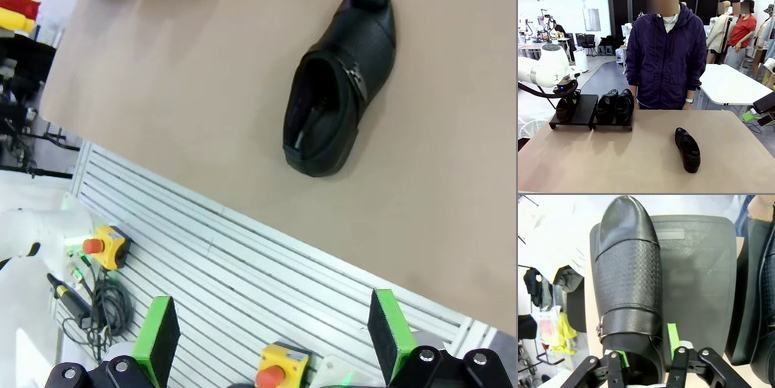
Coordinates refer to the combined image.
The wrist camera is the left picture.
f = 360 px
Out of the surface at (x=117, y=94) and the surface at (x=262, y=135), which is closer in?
the surface at (x=262, y=135)

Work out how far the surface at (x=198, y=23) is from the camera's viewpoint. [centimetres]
58.3 cm

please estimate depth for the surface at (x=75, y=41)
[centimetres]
78.4 cm

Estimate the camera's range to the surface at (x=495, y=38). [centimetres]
35.6 cm

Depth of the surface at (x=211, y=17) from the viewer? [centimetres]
56.9 cm

